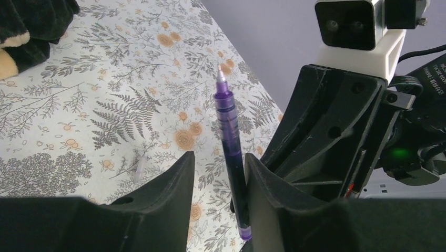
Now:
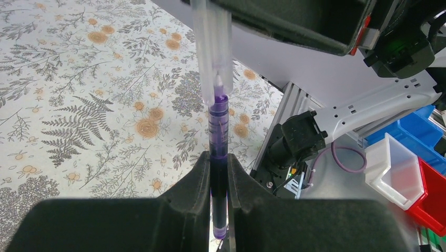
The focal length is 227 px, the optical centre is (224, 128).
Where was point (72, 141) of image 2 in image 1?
[116, 129]
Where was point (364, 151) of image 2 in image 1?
hidden
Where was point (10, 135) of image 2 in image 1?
[66, 104]
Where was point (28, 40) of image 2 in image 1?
[108, 22]
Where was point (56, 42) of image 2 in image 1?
[129, 32]
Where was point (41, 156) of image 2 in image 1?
[86, 133]
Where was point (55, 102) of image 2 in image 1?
[113, 86]
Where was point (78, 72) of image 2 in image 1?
[140, 65]
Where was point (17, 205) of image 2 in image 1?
[51, 175]
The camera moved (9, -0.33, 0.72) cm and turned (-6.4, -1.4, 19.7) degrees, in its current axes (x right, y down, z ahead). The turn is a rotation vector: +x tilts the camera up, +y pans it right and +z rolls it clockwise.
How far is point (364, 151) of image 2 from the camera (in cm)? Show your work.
Match in image 1: hidden, so can't triangulate
Depth by eye ≈ 71.5 cm
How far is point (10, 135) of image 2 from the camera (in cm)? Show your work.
Match in image 1: (66, 104)
Lens distortion: small
With the camera's turn undone = (66, 104) rotated by (6.4, 1.4, -19.7) degrees = (70, 133)
Disparity in x = 70 − 10 = 60 px
Pixels from centre = 70 − 224 = -154 px
Depth = (focal length × move right − pixels from centre × move ahead) ÷ disparity = (227 × 9 − (-154) × 0.72) ÷ 60 = (2043 − (-110.88)) ÷ 60 = 2153.88 ÷ 60 = 35.9 cm
